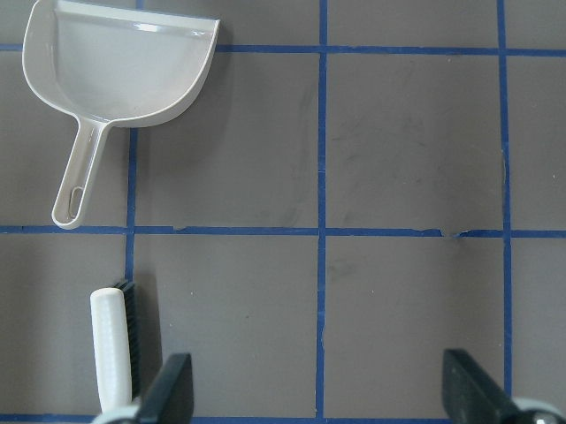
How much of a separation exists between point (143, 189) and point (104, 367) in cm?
21.4

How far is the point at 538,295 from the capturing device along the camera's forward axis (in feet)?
1.69

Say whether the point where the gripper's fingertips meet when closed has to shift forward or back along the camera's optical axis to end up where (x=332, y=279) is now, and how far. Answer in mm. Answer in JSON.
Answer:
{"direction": "forward", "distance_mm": 356}

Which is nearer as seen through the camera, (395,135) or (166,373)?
(166,373)

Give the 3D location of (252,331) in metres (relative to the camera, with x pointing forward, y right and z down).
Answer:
(0.512, -0.045, 0.154)

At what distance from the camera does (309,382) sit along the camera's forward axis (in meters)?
0.51

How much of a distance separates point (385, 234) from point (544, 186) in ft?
0.70

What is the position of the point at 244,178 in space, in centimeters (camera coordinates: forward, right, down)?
(52.2, -5.6, -3.9)

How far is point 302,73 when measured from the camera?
52.9 cm

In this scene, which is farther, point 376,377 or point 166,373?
point 376,377

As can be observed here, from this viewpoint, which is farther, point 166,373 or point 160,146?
point 160,146

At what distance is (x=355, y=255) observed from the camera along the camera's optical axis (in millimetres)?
517

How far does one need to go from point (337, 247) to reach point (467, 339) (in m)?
0.20

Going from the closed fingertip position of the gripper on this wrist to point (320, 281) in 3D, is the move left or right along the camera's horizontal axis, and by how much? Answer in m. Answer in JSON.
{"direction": "right", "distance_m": 0.030}

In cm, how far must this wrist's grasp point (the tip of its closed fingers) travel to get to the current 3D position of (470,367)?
5.7

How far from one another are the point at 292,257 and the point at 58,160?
0.32 m

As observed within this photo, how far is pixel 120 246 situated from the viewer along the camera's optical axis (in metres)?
0.52

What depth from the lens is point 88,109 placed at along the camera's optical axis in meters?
0.52

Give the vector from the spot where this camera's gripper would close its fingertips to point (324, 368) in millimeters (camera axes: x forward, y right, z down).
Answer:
(350, 34, 140)

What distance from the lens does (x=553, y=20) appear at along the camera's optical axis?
1.751ft

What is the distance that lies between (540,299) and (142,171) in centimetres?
53.0

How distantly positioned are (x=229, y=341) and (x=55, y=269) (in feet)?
0.78

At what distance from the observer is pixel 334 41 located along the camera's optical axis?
531 mm

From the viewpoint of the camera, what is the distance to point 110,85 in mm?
526

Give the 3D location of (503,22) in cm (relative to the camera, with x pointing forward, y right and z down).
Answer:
(53.3, 28.2, -24.5)
